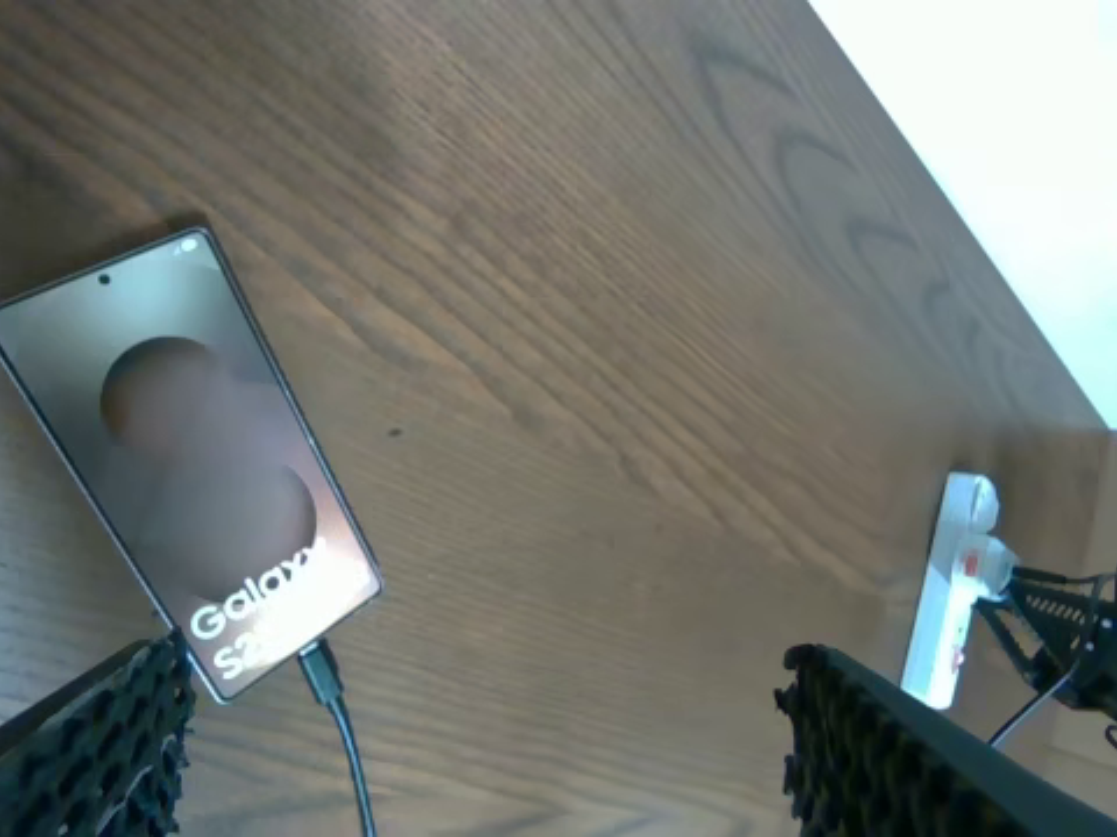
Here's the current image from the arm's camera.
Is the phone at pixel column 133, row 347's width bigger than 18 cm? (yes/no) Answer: No.
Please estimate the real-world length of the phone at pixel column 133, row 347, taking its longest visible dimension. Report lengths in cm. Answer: Approximately 15.9 cm.
